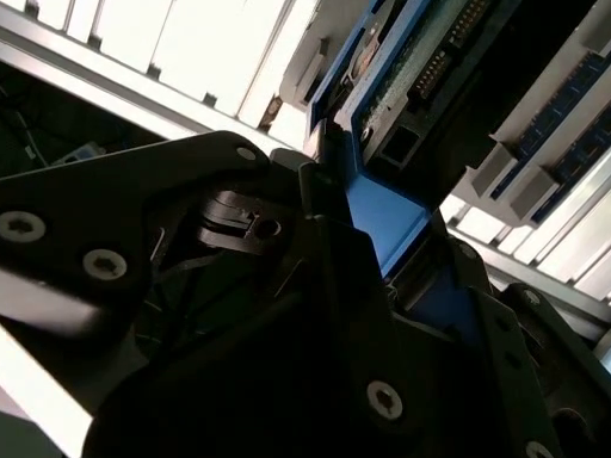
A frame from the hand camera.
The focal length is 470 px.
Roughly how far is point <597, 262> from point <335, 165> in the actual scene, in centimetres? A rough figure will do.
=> 33
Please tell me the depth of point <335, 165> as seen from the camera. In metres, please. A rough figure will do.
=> 0.14
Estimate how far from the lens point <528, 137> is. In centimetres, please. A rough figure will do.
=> 30
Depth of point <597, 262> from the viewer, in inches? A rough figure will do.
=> 15
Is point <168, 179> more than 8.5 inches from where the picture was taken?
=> No
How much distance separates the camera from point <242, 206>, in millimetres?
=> 106
